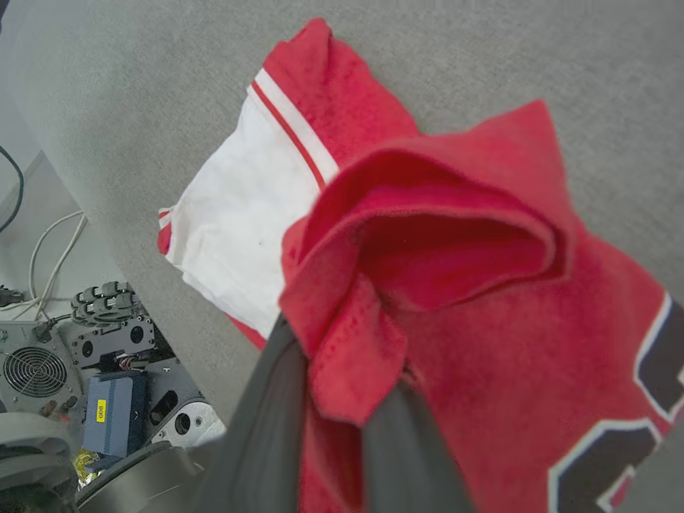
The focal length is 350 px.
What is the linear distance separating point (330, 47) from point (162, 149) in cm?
15.0

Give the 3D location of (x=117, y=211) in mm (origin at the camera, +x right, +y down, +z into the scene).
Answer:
(-185, -37, 274)

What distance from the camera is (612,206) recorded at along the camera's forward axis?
153mm

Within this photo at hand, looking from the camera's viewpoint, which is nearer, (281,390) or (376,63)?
(281,390)

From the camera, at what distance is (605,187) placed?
0.509 ft

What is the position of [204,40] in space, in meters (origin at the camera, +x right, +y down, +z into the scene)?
(-0.106, -0.166, 0.257)

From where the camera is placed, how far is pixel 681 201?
5.74 inches

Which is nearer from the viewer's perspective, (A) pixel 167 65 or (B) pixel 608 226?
(B) pixel 608 226

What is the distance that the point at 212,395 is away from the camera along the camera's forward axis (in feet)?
0.717

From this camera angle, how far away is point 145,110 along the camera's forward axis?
10.66 inches

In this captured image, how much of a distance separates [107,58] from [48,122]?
0.100m

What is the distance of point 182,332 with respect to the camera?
23.3 cm

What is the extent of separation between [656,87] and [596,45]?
3.5cm

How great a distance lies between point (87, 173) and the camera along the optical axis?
0.971 feet

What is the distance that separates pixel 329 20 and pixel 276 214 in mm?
136

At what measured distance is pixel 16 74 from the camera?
376 mm

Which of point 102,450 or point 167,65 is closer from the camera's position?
point 167,65

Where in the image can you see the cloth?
[435,285]
